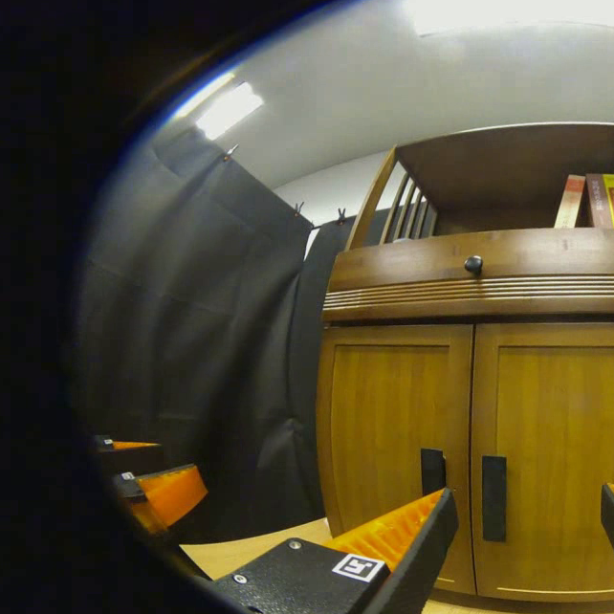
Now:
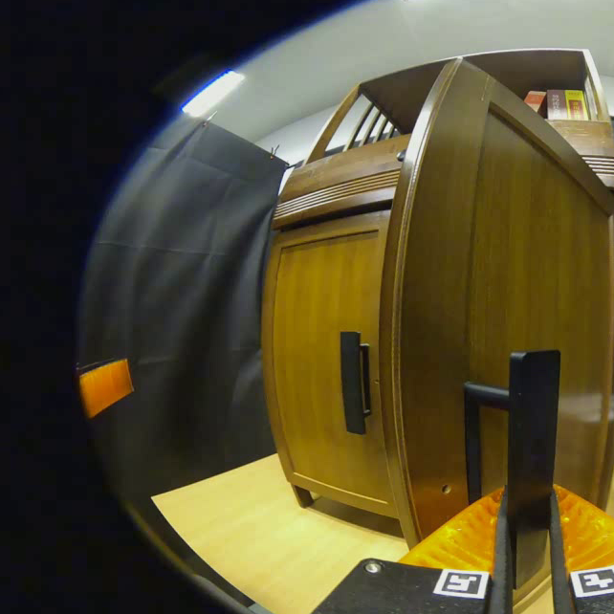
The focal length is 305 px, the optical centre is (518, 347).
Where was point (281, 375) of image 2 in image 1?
[341, 471]
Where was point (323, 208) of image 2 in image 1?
[384, 311]
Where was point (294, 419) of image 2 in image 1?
[354, 507]
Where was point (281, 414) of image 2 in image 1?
[340, 503]
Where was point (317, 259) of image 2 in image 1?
[380, 364]
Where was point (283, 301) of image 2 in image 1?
[342, 401]
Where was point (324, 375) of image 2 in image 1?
[394, 478]
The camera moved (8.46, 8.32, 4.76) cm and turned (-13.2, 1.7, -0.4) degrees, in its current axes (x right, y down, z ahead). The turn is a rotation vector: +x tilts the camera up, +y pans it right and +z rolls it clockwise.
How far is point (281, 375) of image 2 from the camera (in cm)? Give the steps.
In image 1: (341, 471)
Lens distortion: too large to triangulate
Estimated depth ~ 39.5 cm
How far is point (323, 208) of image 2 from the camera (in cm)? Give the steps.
In image 1: (384, 311)
Lens distortion: too large to triangulate
Estimated depth ~ 36.2 cm
